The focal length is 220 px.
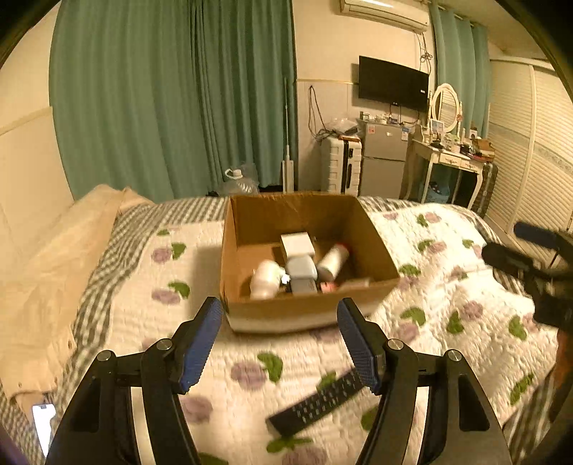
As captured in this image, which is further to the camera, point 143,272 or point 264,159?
point 264,159

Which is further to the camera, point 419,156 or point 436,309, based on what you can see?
point 419,156

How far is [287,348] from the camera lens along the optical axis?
0.907ft

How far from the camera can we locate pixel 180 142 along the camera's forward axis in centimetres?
149.1

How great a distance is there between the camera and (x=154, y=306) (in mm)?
281

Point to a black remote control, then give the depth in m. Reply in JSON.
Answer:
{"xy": [317, 402], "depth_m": 0.214}

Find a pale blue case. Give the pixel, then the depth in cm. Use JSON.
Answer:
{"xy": [302, 267], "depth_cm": 35.0}

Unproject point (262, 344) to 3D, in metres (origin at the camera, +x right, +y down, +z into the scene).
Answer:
(-0.022, 0.136, 0.280)

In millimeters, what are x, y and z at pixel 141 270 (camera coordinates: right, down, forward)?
(-252, 47, 348)

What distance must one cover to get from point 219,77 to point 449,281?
90.31 inches

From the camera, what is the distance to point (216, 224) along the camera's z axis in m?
0.46

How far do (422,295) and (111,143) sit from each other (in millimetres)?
1366

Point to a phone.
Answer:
(43,426)

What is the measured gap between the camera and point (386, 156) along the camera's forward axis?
155.5 centimetres

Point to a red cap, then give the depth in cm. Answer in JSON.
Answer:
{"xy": [342, 246], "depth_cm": 37.5}

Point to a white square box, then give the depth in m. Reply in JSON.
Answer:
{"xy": [296, 244], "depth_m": 0.382}

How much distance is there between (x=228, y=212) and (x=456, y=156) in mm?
2057

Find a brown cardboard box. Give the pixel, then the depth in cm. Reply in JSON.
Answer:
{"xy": [308, 308], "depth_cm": 24.1}

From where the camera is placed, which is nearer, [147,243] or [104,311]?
[104,311]

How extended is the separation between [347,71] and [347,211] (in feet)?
6.36

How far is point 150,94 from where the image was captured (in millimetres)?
988

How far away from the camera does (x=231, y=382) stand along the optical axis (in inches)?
9.45

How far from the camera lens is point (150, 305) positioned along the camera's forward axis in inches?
11.05
